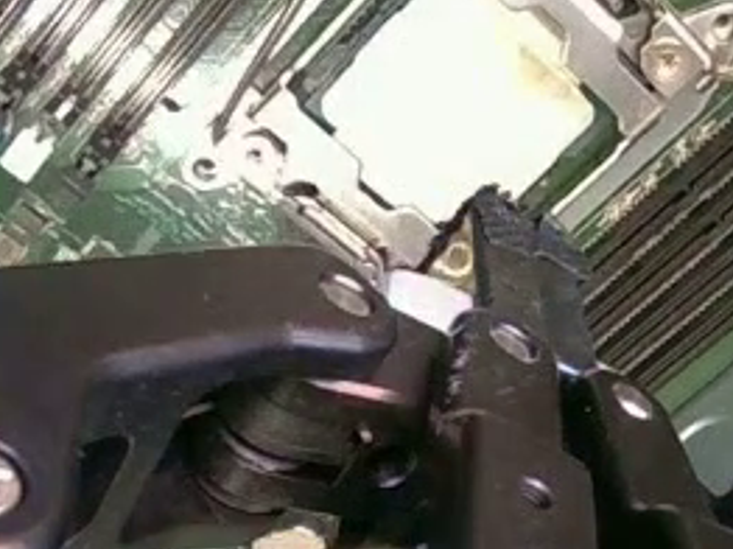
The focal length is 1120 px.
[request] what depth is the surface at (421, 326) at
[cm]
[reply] 12.7 cm
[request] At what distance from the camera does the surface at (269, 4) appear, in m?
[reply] 0.218 m
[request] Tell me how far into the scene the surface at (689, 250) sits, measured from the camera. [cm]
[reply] 23.8 cm
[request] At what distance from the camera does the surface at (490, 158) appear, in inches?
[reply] 8.8 in
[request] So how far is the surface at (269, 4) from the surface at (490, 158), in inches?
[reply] 2.1 in
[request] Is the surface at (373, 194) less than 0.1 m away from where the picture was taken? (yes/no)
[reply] no
